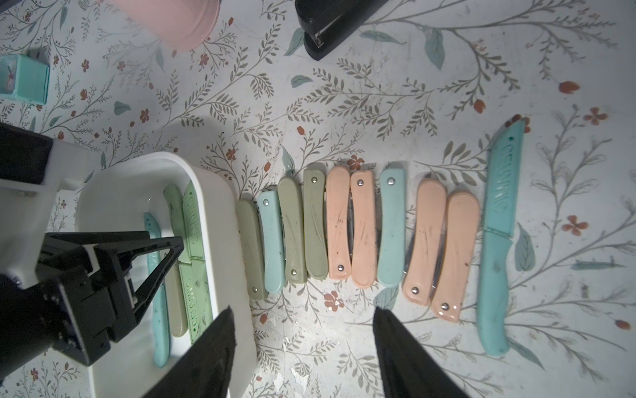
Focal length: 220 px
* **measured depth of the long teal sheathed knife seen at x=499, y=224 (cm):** 17.4
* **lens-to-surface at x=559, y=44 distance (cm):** 17.0
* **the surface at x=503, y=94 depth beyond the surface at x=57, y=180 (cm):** 2.5
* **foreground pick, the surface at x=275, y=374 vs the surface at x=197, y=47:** surface at x=275, y=374
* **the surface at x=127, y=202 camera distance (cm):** 26.6
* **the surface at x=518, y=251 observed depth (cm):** 17.6
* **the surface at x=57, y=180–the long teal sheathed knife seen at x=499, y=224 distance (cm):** 32.7
